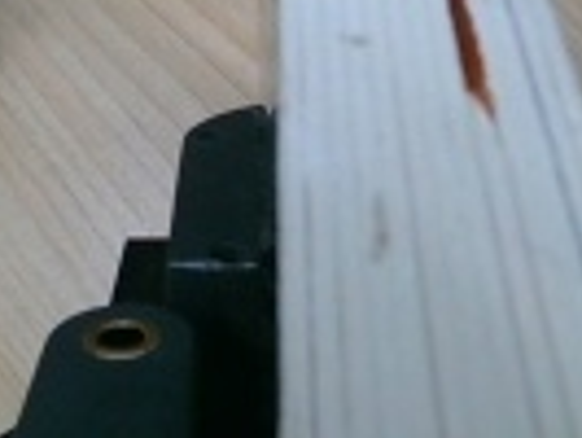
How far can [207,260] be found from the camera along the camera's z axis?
0.086 m

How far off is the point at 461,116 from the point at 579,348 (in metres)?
0.022

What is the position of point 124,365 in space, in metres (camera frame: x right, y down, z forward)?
(-0.013, 0.011, 0.076)

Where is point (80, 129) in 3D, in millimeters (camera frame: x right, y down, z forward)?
(-56, -24, 251)

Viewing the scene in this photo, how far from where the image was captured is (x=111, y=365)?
76mm

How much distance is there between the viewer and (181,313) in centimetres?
8.6

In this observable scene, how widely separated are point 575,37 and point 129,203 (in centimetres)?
13.2

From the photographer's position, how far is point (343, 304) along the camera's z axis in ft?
0.216

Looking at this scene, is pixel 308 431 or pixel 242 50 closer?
pixel 308 431

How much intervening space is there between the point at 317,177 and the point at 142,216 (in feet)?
0.546

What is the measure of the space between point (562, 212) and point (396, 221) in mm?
12

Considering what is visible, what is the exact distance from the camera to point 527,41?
8.2 centimetres

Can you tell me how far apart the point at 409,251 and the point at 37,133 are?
0.651ft

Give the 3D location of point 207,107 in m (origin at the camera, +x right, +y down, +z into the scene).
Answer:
(-0.023, -0.030, 0.254)

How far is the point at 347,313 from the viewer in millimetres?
65

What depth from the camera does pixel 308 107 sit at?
3.08 inches

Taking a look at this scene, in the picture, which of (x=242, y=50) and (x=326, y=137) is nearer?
(x=326, y=137)

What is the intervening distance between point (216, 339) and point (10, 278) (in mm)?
151

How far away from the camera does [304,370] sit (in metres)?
0.063

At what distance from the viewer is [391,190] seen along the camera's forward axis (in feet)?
0.236
